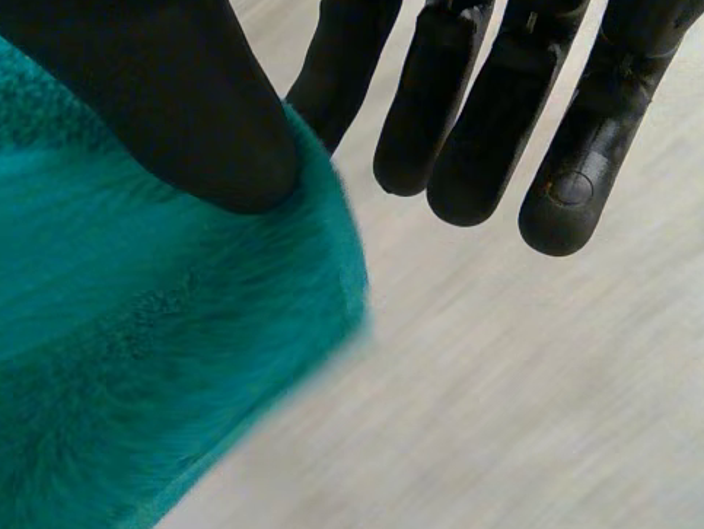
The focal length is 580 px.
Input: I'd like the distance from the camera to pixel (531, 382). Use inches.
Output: Looks like 19.6 in.
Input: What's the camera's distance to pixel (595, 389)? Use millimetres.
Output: 489 mm, roughly.
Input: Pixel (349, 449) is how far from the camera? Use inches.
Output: I'd estimate 20.5 in.
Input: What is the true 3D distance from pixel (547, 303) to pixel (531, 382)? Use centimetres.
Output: Around 7.0 cm, point to point.
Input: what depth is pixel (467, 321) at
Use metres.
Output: Around 0.509 m.
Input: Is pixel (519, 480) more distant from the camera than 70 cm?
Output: no
